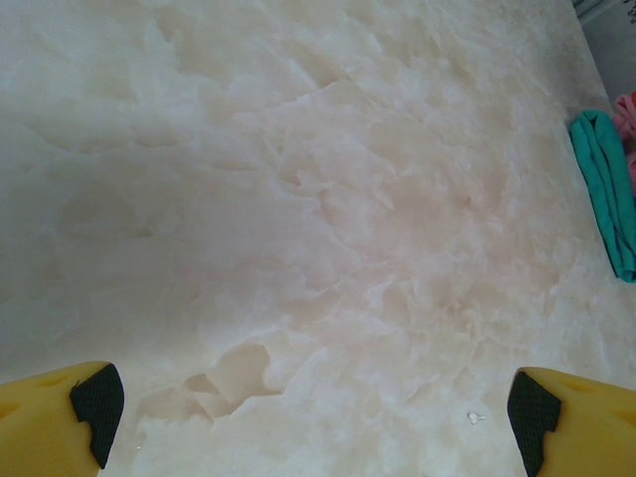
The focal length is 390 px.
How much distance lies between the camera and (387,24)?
1.020 feet

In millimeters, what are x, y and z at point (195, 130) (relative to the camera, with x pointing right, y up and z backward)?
(-59, 57, -198)

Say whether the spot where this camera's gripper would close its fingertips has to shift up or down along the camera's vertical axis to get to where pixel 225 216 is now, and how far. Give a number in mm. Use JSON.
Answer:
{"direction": "up", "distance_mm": 47}

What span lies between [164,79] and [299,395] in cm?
17.1

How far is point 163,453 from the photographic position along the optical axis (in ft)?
0.501

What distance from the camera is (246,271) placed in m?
0.192

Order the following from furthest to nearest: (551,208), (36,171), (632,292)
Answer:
1. (632,292)
2. (551,208)
3. (36,171)

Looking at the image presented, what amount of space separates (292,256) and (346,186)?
6.2 centimetres

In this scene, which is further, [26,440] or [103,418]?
[103,418]

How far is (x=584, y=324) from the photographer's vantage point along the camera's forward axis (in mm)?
342

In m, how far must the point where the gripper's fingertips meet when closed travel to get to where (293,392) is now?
0.101

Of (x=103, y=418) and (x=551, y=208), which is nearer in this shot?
(x=103, y=418)

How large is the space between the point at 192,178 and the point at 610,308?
1.326ft

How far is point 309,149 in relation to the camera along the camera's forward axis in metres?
0.234

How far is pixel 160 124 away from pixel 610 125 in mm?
461

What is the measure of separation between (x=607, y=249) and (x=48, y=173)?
0.485m

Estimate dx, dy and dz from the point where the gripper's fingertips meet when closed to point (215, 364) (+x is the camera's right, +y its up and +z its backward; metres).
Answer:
(-0.043, -0.020, -0.079)

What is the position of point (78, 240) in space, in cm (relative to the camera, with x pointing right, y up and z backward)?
(-9.5, 0.0, -15.8)

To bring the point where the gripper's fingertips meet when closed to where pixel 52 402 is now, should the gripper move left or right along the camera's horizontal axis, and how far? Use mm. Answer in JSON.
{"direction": "left", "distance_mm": 49}

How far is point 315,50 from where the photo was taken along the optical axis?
0.260 metres

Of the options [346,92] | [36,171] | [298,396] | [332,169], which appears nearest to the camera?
[36,171]

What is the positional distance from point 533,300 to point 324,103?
224 millimetres

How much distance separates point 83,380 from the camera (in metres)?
0.081

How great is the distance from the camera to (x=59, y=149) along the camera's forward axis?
0.536 feet

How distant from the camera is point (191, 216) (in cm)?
18.5

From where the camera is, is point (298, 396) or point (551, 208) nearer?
point (298, 396)

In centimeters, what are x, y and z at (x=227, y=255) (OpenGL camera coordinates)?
(-4.1, -0.7, -18.9)
